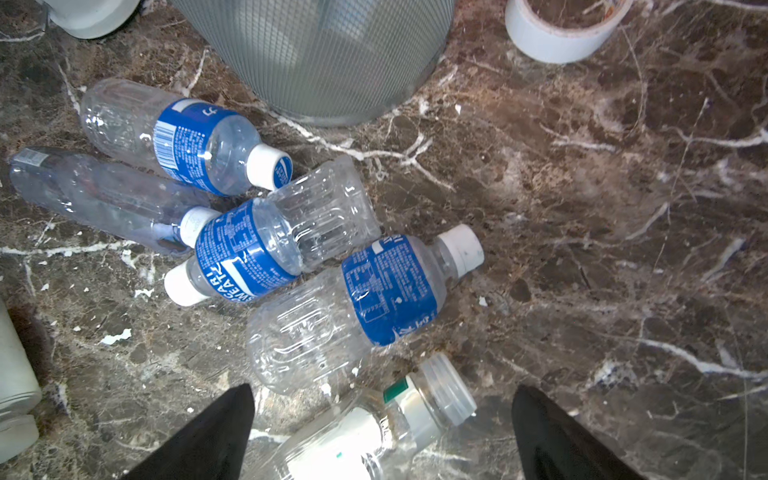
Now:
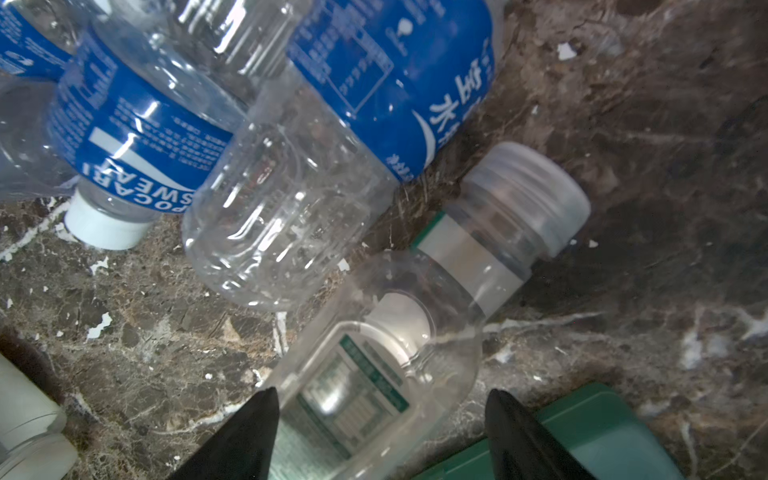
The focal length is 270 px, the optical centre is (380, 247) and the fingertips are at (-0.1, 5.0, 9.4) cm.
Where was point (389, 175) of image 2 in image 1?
[372, 347]
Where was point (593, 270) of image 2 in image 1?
[469, 430]
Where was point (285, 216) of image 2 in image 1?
[312, 349]
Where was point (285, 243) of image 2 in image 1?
[308, 363]
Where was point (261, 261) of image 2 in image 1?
[291, 369]
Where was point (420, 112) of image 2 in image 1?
[395, 330]
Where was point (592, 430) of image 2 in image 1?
out of view
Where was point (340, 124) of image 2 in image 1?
[357, 322]
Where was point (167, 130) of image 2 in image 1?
[257, 264]
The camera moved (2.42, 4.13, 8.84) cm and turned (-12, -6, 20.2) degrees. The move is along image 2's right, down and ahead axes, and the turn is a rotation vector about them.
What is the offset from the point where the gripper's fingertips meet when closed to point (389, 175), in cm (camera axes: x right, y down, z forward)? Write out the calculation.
Match in image 1: (372, 347)
Lens distortion: small, but non-square pixels can throw off triangulation
Depth by eye ≈ 8.9 cm
Right of the camera ≈ 0.3 cm
Down from the camera ≈ -2.2 cm
Offset = (right, down, depth) - fingertips = (0.3, -2.2, 8.9) - (-0.1, 5.0, 9.4) = (0.4, -7.2, -0.5) cm
Would closing now pinch that exact spot? no
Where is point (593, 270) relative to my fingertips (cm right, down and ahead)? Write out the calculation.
Match in image 1: (469, 430)
Lens distortion: small, but non-square pixels can throw off triangulation
Depth by eye ≈ 12.3 cm
Right of the camera = (x - centre x) × depth / focal length = (593 - 380) × 12.3 / 270 = 9.7 cm
Down from the camera = (y - centre y) × depth / focal length = (270 - 247) × 12.3 / 270 = 1.0 cm
Offset = (right, down, depth) - fingertips = (9.7, 1.0, 12.3) - (-0.1, 5.0, 9.4) = (9.8, -4.0, 2.9) cm
Would closing now pinch that exact spot? no
